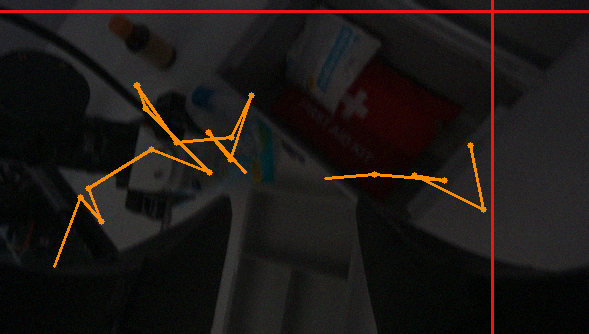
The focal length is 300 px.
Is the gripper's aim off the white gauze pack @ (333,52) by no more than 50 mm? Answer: no
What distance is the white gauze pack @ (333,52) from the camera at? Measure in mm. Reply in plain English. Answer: The camera is separated from the white gauze pack @ (333,52) by 338 mm.
